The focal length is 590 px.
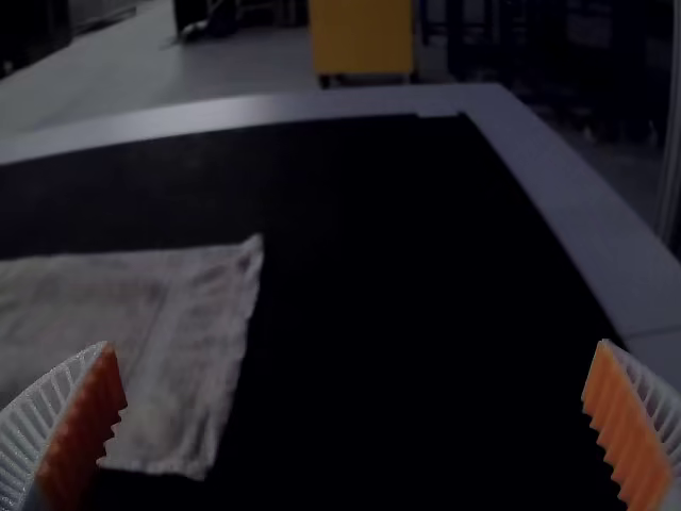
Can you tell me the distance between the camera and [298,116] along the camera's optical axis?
3.122 ft

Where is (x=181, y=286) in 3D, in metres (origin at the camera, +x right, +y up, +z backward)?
(-0.148, -0.016, -0.504)

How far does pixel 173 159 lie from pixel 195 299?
39.9 cm

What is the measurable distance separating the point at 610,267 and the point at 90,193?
0.645m

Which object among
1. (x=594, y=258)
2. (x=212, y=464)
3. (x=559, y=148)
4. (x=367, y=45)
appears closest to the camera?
(x=212, y=464)

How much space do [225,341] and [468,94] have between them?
79.0cm

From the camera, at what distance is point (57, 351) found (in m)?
0.426

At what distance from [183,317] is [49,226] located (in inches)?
12.40

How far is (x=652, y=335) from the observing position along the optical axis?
40.2cm

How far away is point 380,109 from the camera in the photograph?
0.963 m

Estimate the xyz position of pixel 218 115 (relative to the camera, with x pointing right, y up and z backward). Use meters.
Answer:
(-0.233, 0.275, -1.004)

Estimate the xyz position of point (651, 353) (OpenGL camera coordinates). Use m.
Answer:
(0.229, -0.065, -0.384)

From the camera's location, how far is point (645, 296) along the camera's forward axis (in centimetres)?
44.9

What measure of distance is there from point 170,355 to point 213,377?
47 millimetres

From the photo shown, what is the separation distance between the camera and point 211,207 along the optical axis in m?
0.651

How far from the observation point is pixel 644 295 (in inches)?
17.76

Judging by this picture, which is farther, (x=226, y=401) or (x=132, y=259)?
(x=132, y=259)

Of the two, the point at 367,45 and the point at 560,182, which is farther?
the point at 367,45

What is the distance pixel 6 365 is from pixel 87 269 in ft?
0.512

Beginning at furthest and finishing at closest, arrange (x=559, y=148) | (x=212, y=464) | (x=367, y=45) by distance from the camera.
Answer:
(x=367, y=45) > (x=559, y=148) > (x=212, y=464)

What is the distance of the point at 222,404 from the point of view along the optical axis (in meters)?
0.374

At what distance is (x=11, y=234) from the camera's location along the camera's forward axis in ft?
2.070

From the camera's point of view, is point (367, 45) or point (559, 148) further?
point (367, 45)
